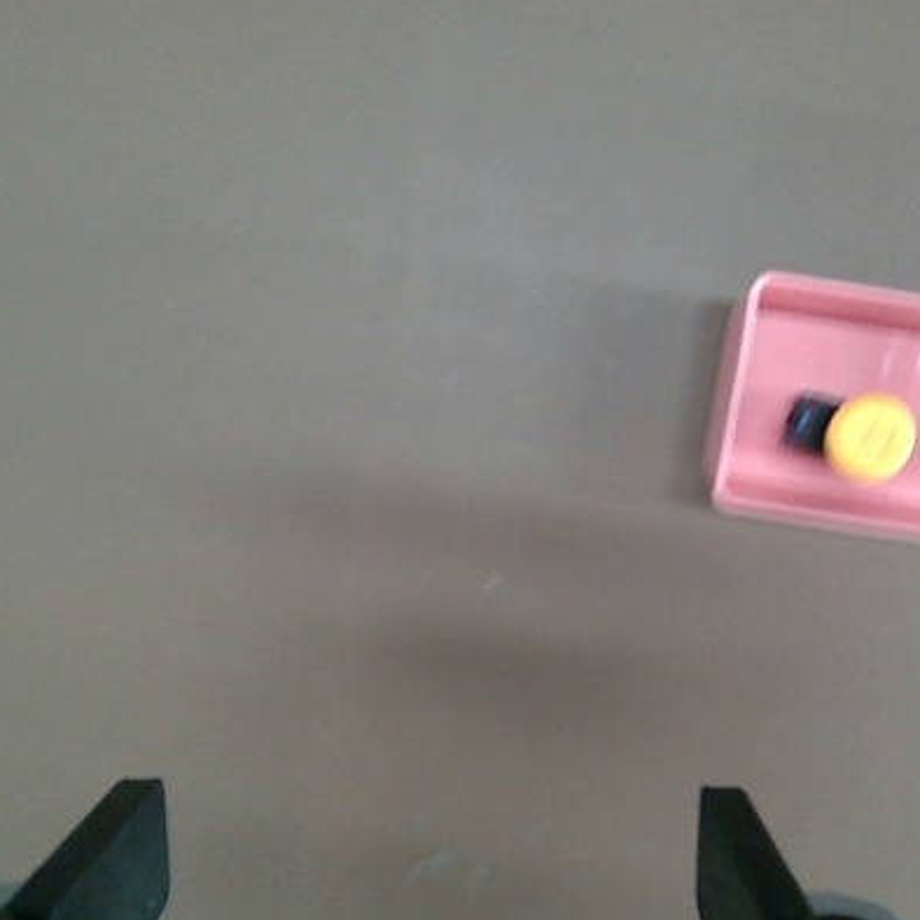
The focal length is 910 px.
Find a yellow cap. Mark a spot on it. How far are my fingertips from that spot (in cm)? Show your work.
Where the fingertips would meet: at (441, 809), depth: about 16.4 cm
Yellow cap: at (872, 430), depth: about 40.7 cm
Forward = object depth - fingertip depth = 40.7 - 16.4 = 24.3 cm
Right of the fingertips: about 17.8 cm
Down from the fingertips: about -8.2 cm
Distance = sqrt(forward^2 + right^2 + down^2) = sqrt(24.3^2 + 17.8^2 + (-8.2)^2) = 31.2 cm
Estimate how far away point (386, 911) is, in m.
0.530
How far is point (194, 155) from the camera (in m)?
0.476
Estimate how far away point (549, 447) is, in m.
0.492
